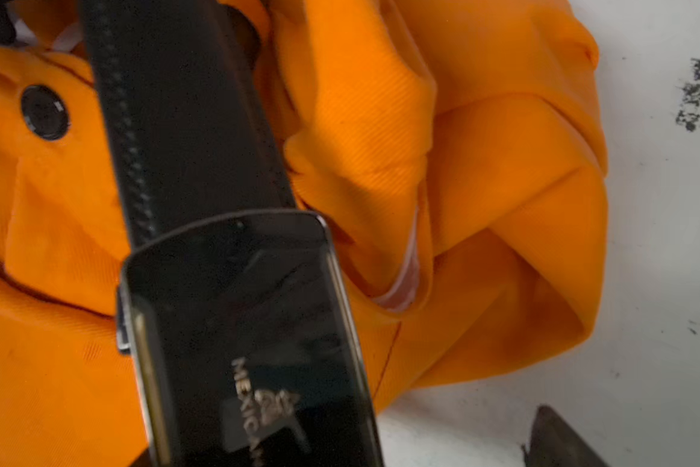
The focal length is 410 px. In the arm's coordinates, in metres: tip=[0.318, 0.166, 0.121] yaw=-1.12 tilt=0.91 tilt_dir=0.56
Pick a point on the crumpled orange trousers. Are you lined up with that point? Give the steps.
Crumpled orange trousers: pixel (494, 164)
Spot straight below the gripper: (401, 415)
Error right in the image ≈ 0.041 m
Error up in the image ≈ 0.078 m
Image right, in the arm's axes = (cos(yaw), sin(yaw)) = (cos(-1.12), sin(-1.12)) = (0.436, -0.900)
Image up, in the arm's axes = (-sin(yaw), cos(yaw)) = (0.900, 0.436)
Move = error right × image right + error up × image up = 0.041 × (0.436, -0.900) + 0.078 × (0.900, 0.436) = (0.088, -0.003) m
Goal = tip + move = (0.318, 0.166) + (0.088, -0.003) = (0.406, 0.163) m
Distance to move = √(0.088² + (-0.003)²) = 0.088 m
Lined up (within 0.02 m)? 0.088 ≥ 0.02, so no
